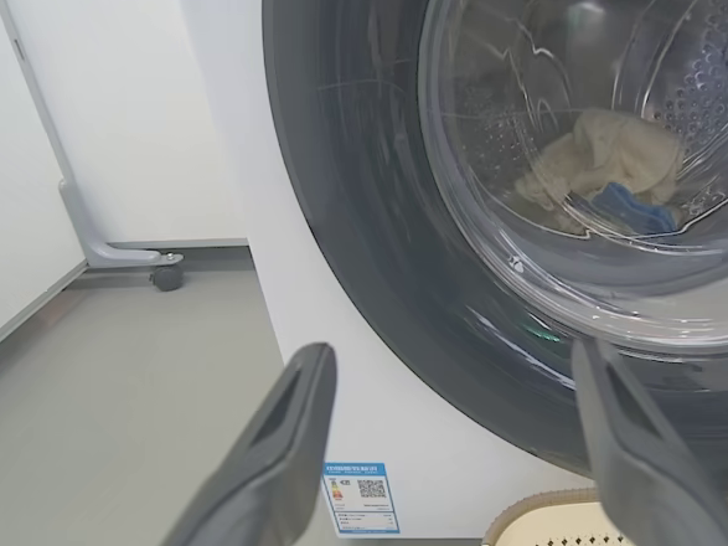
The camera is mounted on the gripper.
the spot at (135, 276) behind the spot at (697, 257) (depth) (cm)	66.9
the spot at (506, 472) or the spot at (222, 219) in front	spot at (506, 472)
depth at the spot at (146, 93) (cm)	101.5
